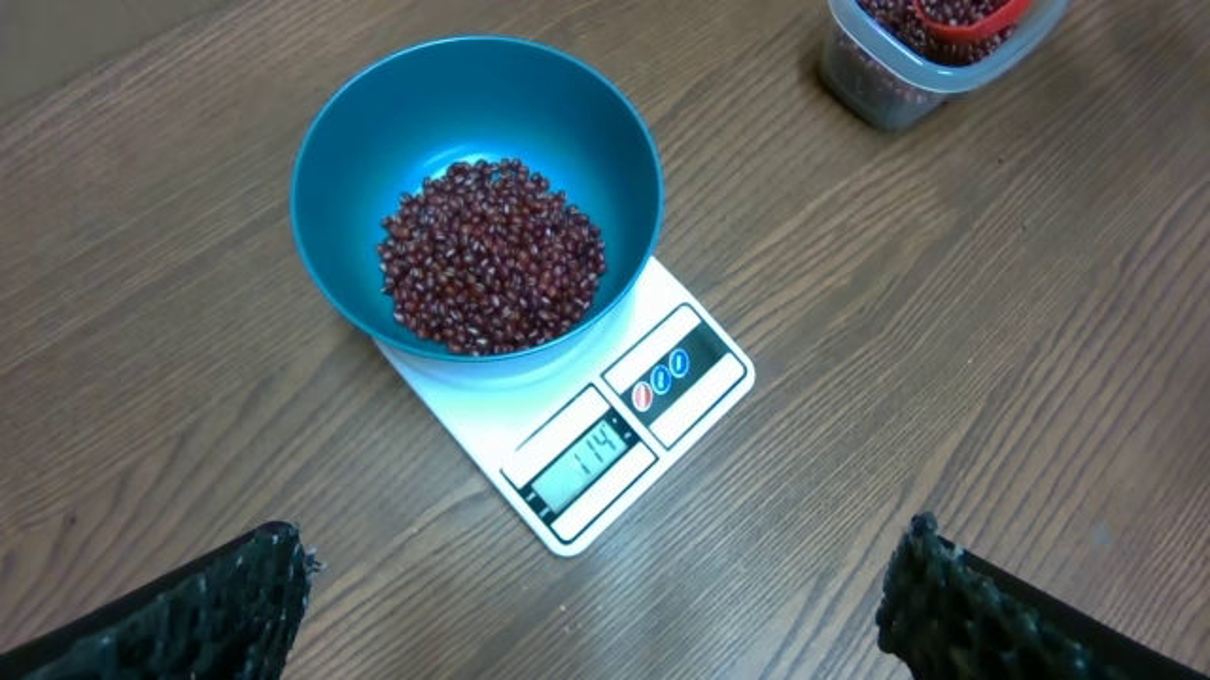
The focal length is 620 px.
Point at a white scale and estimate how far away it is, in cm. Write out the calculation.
Pixel: (573, 418)
Edges: (470, 456), (674, 278)
Span in pixels = √((674 - 470)² + (456 - 278)²) = 271 px
True span ≈ 15.1 cm
Depth = focal length · true span / span in pixels = 620 · 15.1 / 271 = 34.5 cm
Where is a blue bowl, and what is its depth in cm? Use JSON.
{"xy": [473, 97], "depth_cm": 32.7}
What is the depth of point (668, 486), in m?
0.343
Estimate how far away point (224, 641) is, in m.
0.078
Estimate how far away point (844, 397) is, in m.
0.367
